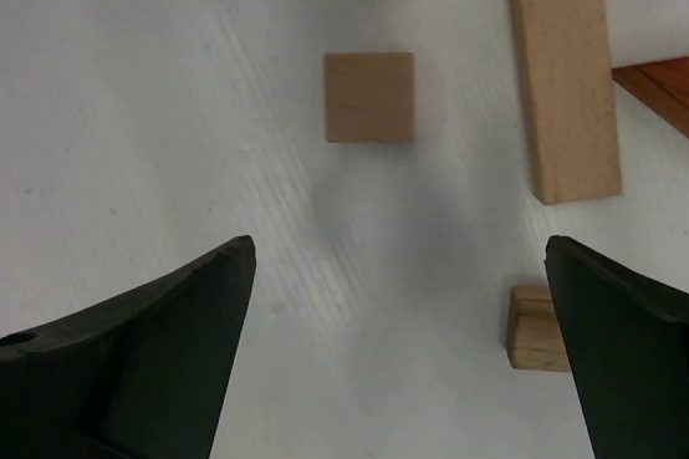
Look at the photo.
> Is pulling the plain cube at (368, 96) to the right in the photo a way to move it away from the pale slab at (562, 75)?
no
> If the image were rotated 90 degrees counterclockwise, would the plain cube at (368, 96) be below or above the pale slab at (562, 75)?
below
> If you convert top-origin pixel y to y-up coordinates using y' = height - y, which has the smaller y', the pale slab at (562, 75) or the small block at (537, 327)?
the small block
